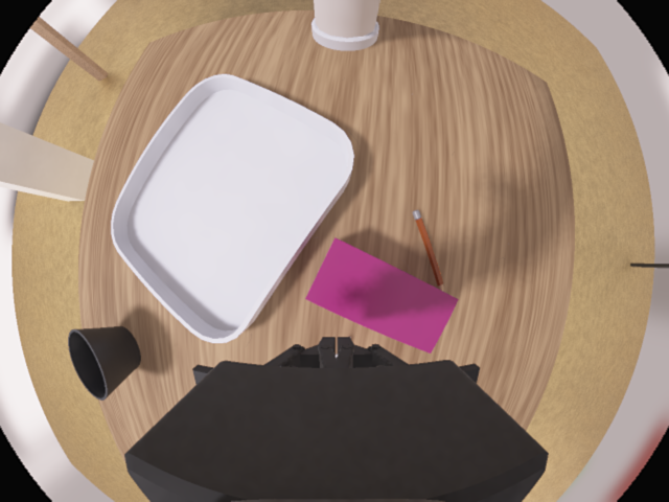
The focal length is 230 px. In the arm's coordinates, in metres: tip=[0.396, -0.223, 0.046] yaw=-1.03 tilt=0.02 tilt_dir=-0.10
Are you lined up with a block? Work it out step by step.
Block: at (381, 297)
Spot straight below the gripper: (334, 312)
Gap right in the image ≈ 0.035 m
Gap up in the image ≈ 0.022 m
Image right, in the arm's axes = (cos(yaw), sin(yaw)) = (cos(-1.03), sin(-1.03)) = (0.515, -0.857)
Image up, in the arm's axes = (-sin(yaw), cos(yaw)) = (0.857, 0.515)
Move = gap right · image right + gap up · image up = 0.035 · (0.515, -0.857) + 0.022 · (0.857, 0.515) = (0.037, -0.019) m
Goal = tip + move = (0.396, -0.223) + (0.037, -0.019) = (0.433, -0.242) m
Length of the move = √(0.037² + (-0.019)²) = 0.042 m
Lined up (within 0.02 m)? 0.042 ≥ 0.02, so no
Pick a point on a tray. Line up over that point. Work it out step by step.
Tray: at (228, 202)
Spot straight below the gripper: (334, 312)
Gap right in the image ≈ -0.106 m
Gap up in the image ≈ 0.109 m
Image right, in the arm's axes = (cos(yaw), sin(yaw)) = (cos(-1.03), sin(-1.03)) = (0.515, -0.857)
Image up, in the arm's axes = (-sin(yaw), cos(yaw)) = (0.857, 0.515)
Move = gap right · image right + gap up · image up = -0.106 · (0.515, -0.857) + 0.109 · (0.857, 0.515) = (0.039, 0.147) m
Goal = tip + move = (0.396, -0.223) + (0.039, 0.147) = (0.435, -0.076) m
Length of the move = √(0.039² + 0.147²) = 0.152 m
Lined up before the move (within 0.02 m)? 0.152 ≥ 0.02, so no
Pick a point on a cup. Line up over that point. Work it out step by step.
Cup: at (110, 356)
Spot straight below the gripper: (334, 312)
Gap right in the image ≈ -0.252 m
Gap up in the image ≈ -0.057 m
Image right, in the arm's axes = (cos(yaw), sin(yaw)) = (cos(-1.03), sin(-1.03)) = (0.515, -0.857)
Image up, in the arm's axes = (-sin(yaw), cos(yaw)) = (0.857, 0.515)
Move = gap right · image right + gap up · image up = -0.252 · (0.515, -0.857) + (-0.057) · (0.857, 0.515) = (-0.179, 0.187) m
Goal = tip + move = (0.396, -0.223) + (-0.179, 0.187) = (0.217, -0.036) m
Length of the move = √((-0.179)² + 0.187²) = 0.259 m
Lined up before the move (within 0.02 m)? 0.259 ≥ 0.02, so no
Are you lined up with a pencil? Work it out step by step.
Pencil: at (429, 248)
Spot straight below the gripper: (334, 312)
Gap right in the image ≈ 0.091 m
Gap up in the image ≈ 0.061 m
Image right, in the arm's axes = (cos(yaw), sin(yaw)) = (cos(-1.03), sin(-1.03)) = (0.515, -0.857)
Image up, in the arm's axes = (-sin(yaw), cos(yaw)) = (0.857, 0.515)
Move = gap right · image right + gap up · image up = 0.091 · (0.515, -0.857) + 0.061 · (0.857, 0.515) = (0.099, -0.047) m
Goal = tip + move = (0.396, -0.223) + (0.099, -0.047) = (0.495, -0.270) m
Length of the move = √(0.099² + (-0.047)²) = 0.110 m
Lined up (within 0.02 m)? 0.110 ≥ 0.02, so no
